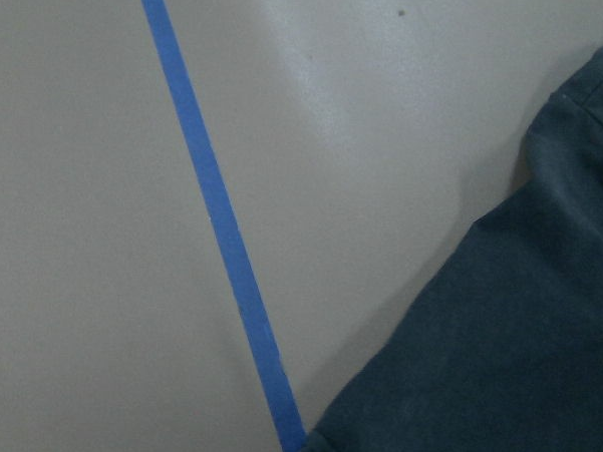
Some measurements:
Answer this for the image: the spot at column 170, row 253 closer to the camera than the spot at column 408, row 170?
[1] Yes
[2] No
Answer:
1
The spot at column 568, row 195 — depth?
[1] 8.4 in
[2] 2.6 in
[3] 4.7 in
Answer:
1
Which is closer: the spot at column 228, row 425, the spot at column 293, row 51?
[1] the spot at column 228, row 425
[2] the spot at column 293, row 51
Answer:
1
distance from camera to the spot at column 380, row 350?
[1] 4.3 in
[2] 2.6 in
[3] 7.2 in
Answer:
3
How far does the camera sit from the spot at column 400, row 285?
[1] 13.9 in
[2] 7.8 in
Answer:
2
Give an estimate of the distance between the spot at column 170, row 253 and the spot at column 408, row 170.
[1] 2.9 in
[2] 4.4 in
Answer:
2
